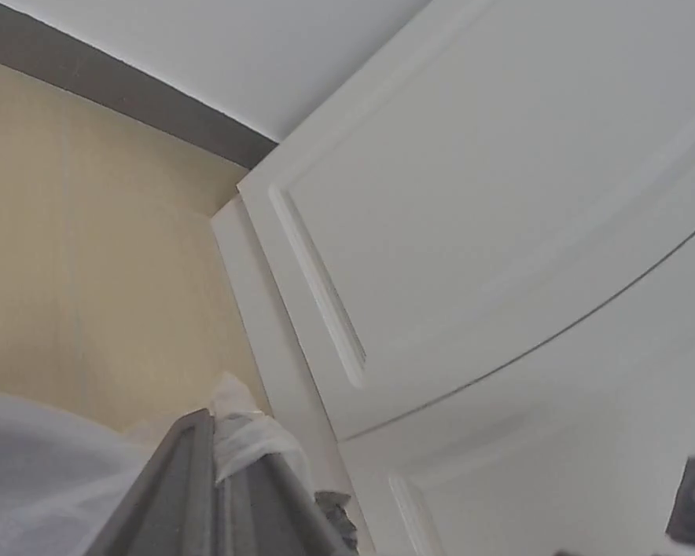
Which sits in front relative to the camera, pixel (x=288, y=64) or pixel (x=208, y=265)?
Answer:
Pixel (x=208, y=265)
What's the depth of pixel (x=7, y=89) in this frame?
Answer:
38.8 centimetres
how far is it pixel (x=191, y=5) to pixel (x=208, y=265)
Answer:
40.6 centimetres
Distance, pixel (x=419, y=229) to pixel (x=27, y=62)?
Answer:
60.0 centimetres
Next: pixel (x=191, y=5) or pixel (x=71, y=9), which is closer to the camera?
Answer:
Pixel (x=71, y=9)
